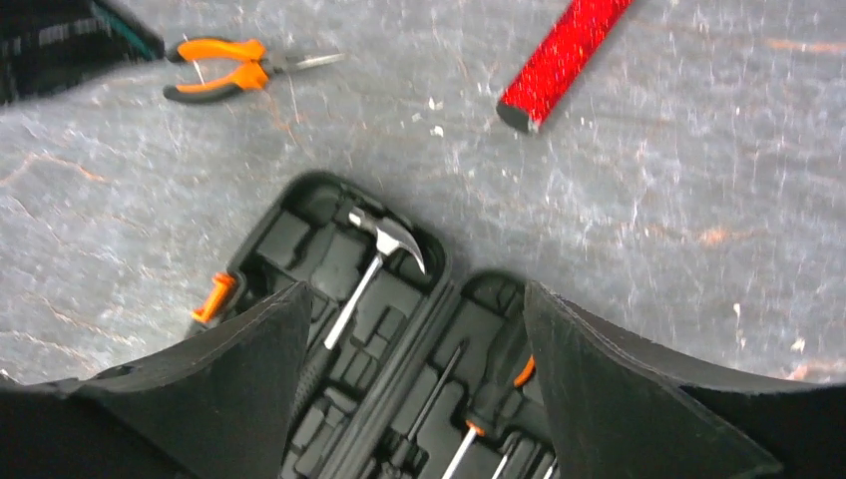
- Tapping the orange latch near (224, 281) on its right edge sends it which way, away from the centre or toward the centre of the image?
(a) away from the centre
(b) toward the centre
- a
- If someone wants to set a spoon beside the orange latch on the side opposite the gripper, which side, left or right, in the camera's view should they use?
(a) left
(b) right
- a
